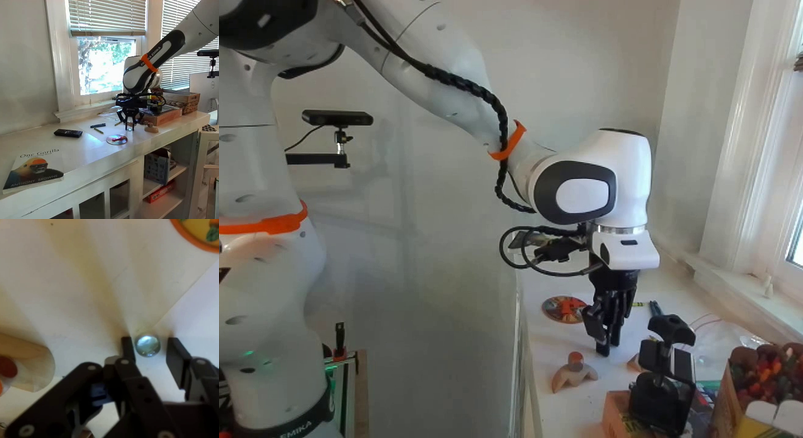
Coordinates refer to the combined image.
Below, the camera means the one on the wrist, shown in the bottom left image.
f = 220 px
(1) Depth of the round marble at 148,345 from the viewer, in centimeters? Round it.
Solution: 17 centimeters
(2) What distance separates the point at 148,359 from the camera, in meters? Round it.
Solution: 0.18 meters
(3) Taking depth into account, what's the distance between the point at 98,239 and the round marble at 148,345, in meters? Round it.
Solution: 0.08 meters
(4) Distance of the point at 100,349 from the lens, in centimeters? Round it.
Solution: 17 centimeters
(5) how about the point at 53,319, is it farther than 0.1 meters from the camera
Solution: yes
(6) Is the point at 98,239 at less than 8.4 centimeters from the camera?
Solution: no
